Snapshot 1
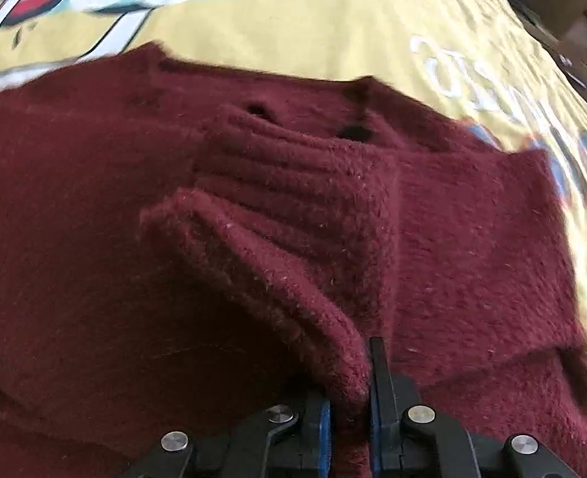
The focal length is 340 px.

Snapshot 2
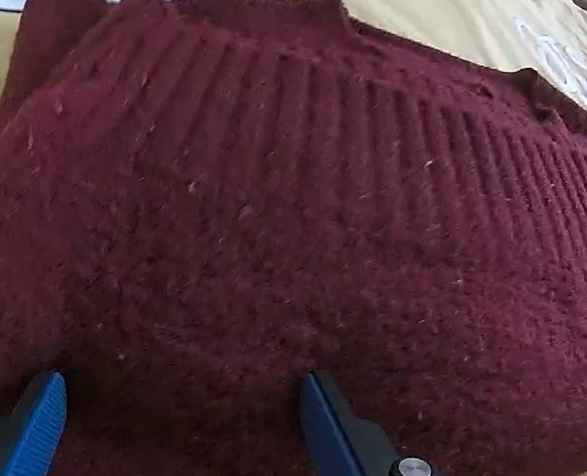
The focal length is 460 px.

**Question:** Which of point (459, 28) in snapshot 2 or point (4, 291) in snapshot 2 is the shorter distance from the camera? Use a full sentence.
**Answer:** Out of point (459, 28) in snapshot 2 and point (4, 291) in snapshot 2, closest to the camera is point (4, 291) in snapshot 2.

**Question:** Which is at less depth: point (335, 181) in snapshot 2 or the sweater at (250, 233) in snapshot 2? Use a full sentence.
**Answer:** Of the sweater at (250, 233) in snapshot 2 and point (335, 181) in snapshot 2, the one nearer the lens is the sweater at (250, 233) in snapshot 2.

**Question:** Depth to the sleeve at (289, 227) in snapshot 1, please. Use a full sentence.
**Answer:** The range from the camera to the sleeve at (289, 227) in snapshot 1 is 13.0 cm.

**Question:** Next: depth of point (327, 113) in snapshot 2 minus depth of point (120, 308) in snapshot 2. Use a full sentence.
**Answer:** Seen from the camera, point (327, 113) in snapshot 2 lies further off than point (120, 308) in snapshot 2 by about 6.0 cm.

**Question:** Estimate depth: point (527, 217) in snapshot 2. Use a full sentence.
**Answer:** From the lens, point (527, 217) in snapshot 2 is about 18.4 cm away.

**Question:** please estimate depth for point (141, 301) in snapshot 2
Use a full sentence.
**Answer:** Measured from the camera, point (141, 301) in snapshot 2 is 11.0 cm away.

